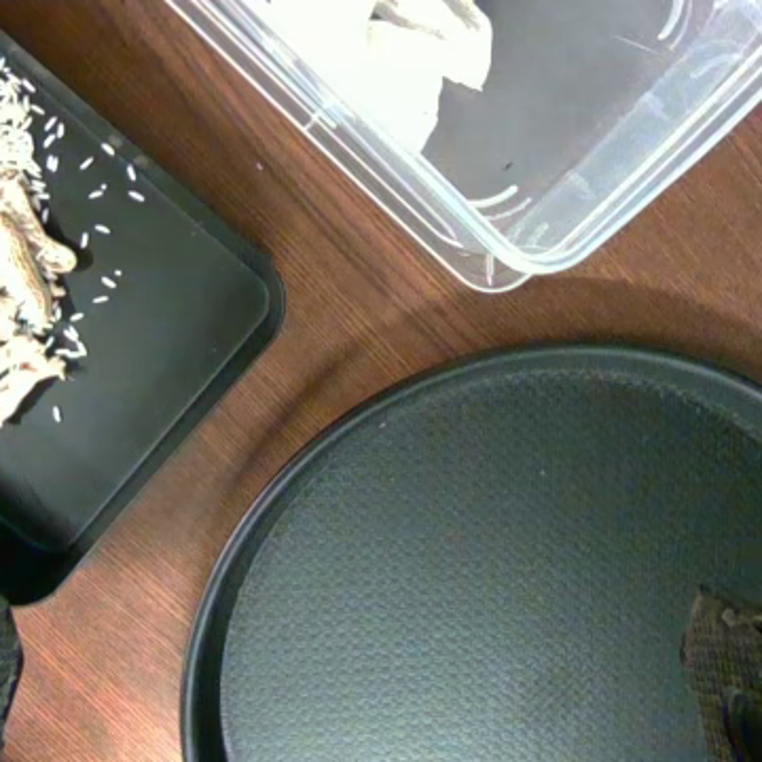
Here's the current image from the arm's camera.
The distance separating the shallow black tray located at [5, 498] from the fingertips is 28 cm.
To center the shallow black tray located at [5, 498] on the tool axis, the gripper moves 17 cm left and 12 cm down.
